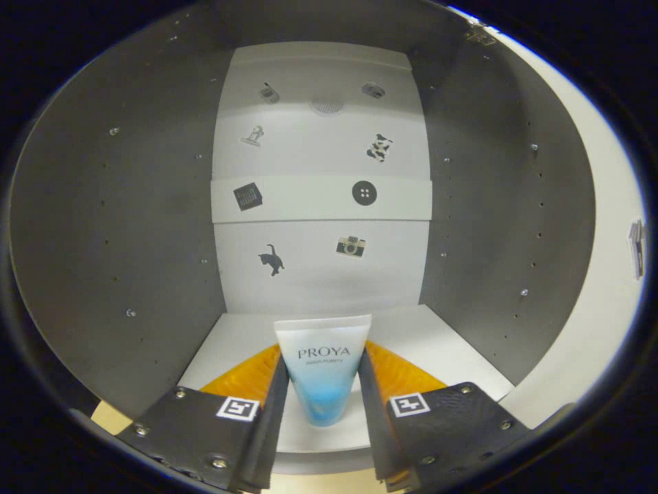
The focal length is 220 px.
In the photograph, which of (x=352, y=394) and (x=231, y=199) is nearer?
(x=352, y=394)

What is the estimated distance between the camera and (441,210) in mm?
317

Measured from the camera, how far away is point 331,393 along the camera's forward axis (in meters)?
0.114

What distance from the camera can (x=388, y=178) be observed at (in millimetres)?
330

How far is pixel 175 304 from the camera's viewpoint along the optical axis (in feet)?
0.642

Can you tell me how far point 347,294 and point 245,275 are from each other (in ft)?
0.559

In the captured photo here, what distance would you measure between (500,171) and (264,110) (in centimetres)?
35.1

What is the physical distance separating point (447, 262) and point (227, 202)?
13.62 inches

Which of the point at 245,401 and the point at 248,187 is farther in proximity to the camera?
the point at 248,187

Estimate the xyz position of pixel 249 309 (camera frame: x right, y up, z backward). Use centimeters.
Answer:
(-13.5, -12.0, -35.3)

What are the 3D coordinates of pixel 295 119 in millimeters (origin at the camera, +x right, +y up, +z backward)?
(-52, 234, -300)

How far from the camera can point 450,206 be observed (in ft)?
0.953

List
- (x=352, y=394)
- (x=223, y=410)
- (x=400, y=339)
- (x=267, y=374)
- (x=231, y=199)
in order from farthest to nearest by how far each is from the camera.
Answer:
(x=231, y=199) → (x=400, y=339) → (x=352, y=394) → (x=267, y=374) → (x=223, y=410)

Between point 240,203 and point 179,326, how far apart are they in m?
0.216

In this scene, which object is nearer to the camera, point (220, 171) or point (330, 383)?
point (330, 383)

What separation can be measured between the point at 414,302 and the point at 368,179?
10.17 inches

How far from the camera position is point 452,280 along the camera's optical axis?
288mm

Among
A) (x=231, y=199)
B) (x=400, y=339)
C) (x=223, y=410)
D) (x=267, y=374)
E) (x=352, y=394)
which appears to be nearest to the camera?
(x=223, y=410)

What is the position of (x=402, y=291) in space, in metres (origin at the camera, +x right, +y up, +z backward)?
(0.130, -0.089, -0.372)

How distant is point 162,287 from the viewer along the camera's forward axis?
6.97 inches

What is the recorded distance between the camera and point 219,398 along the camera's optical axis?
0.060 m

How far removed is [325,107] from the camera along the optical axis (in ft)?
0.989

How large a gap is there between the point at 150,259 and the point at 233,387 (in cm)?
16.1
